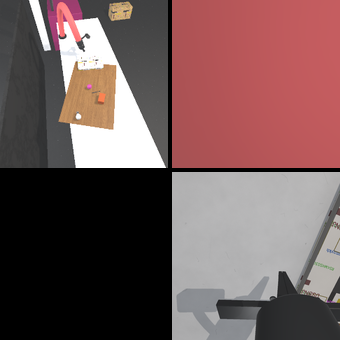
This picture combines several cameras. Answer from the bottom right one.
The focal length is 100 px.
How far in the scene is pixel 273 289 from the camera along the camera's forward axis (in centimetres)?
18.1

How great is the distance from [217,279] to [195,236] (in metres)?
0.073

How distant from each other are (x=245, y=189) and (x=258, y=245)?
7.9 cm

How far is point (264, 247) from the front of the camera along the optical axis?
0.537 ft

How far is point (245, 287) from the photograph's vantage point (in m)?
0.180

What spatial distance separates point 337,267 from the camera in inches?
6.04

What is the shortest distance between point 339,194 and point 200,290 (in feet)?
0.857

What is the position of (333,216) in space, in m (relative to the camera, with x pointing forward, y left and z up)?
(0.142, -0.113, 0.058)

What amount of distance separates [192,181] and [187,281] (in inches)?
5.69

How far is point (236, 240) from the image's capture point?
0.162 meters

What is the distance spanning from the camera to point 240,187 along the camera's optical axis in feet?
0.476

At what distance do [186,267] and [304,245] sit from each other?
18.9 cm

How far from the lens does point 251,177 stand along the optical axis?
14.2 cm

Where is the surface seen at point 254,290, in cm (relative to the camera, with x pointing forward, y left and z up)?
(18.1, 0.2, -6.0)

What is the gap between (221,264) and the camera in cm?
17.0

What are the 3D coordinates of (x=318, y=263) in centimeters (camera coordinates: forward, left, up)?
(15.2, -9.5, -1.2)

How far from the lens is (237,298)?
0.606 ft
